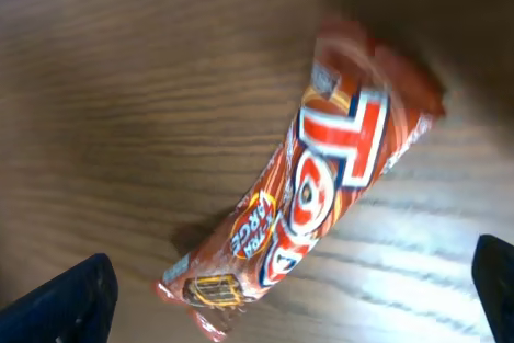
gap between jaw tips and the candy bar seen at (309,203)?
3.8 centimetres

